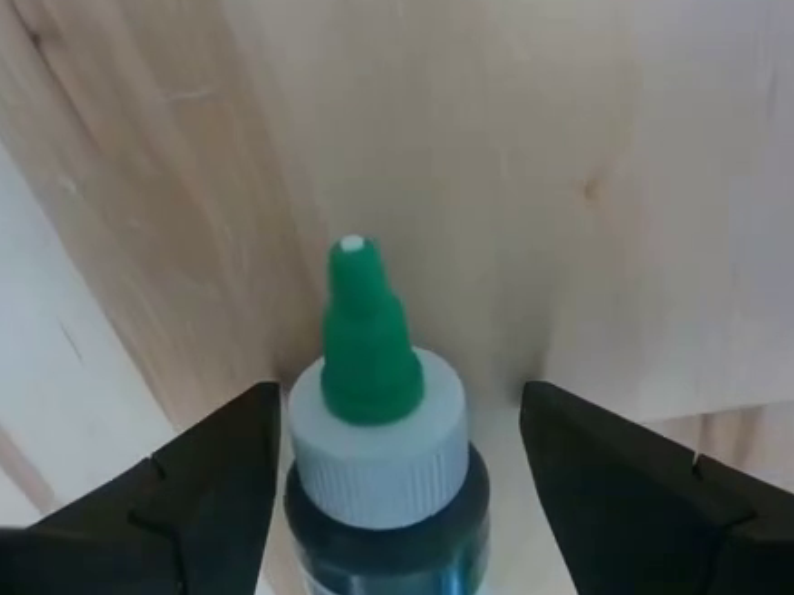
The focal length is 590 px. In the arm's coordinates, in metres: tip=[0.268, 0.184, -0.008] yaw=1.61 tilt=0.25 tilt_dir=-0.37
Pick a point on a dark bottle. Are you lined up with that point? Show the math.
Dark bottle: pixel (381, 501)
Spot straight below the gripper: (402, 402)
Error right in the image: about -0.003 m
Error up in the image: about 0.005 m, ignoring height (the point only appears below the landing spot because of the viewpoint)
Image right, in the arm's axes = (cos(yaw), sin(yaw)) = (cos(1.61), sin(1.61)) = (-0.039, 0.999)
Image up, in the arm's axes = (-sin(yaw), cos(yaw)) = (-0.999, -0.039)
Move = error right * image right + error up * image up = -0.003 * (-0.039, 0.999) + 0.005 * (-0.999, -0.039) = (-0.005, -0.003) m
Target = tip + move = (0.268, 0.184) + (-0.005, -0.003) = (0.263, 0.181) m
Length of the move = sqrt((-0.005)^2 + (-0.003)^2) = 0.006 m
Lined up (within 0.02 m)? 0.006 < 0.02, so yes
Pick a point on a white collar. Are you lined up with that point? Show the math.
White collar: pixel (309, 436)
Spot straight below the gripper: (402, 402)
Error right in the image: about -0.014 m
Error up in the image: about 0.012 m, ignoring height (the point only appears below the landing spot because of the viewpoint)
Image right, in the arm's axes = (cos(yaw), sin(yaw)) = (cos(1.61), sin(1.61)) = (-0.039, 0.999)
Image up, in the arm's axes = (-sin(yaw), cos(yaw)) = (-0.999, -0.039)
Move = error right * image right + error up * image up = -0.014 * (-0.039, 0.999) + 0.012 * (-0.999, -0.039) = (-0.011, -0.014) m
Target = tip + move = (0.268, 0.184) + (-0.011, -0.014) = (0.257, 0.170) m
Length of the move = sqrt((-0.011)^2 + (-0.014)^2) = 0.018 m
Lined up (within 0.02 m)? 0.018 < 0.02, so yes
